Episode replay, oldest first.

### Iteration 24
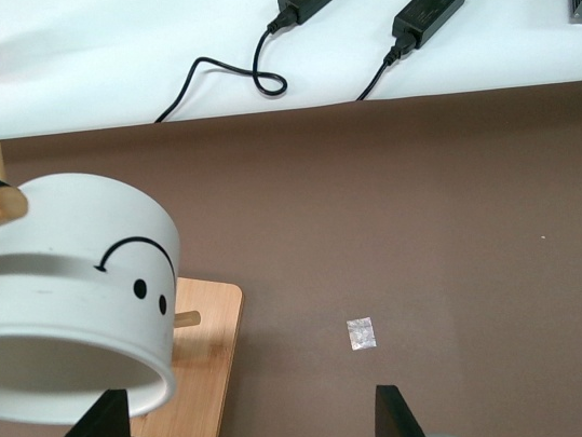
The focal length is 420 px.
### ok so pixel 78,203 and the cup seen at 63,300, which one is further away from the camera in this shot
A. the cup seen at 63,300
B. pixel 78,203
B

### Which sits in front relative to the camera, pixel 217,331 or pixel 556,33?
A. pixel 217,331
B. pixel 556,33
A


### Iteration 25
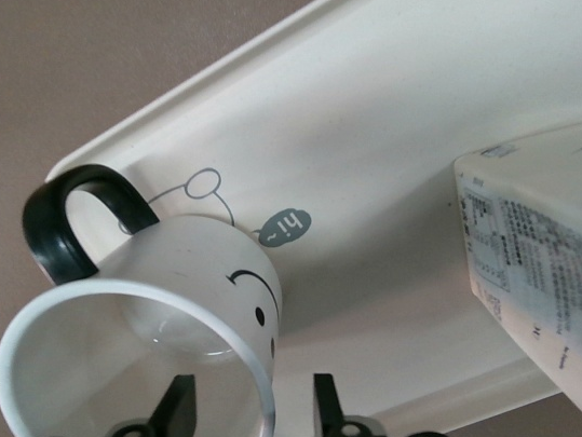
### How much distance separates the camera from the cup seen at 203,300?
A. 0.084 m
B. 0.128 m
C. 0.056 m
B

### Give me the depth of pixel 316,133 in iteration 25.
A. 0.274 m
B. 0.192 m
B

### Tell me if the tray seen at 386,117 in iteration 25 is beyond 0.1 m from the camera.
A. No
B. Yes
B

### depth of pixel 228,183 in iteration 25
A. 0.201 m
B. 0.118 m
A

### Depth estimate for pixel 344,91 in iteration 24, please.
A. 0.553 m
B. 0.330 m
A

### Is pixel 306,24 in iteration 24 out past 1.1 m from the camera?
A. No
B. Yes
A

